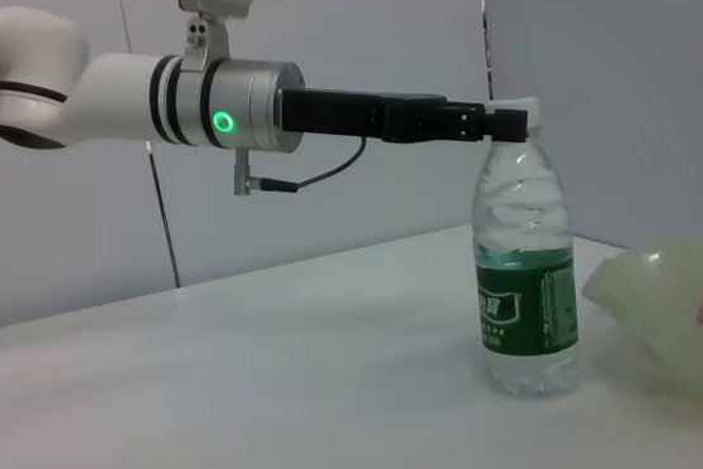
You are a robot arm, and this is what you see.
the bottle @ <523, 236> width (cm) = 5.6
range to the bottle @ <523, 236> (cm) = 42.9
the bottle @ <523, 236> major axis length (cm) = 17.5
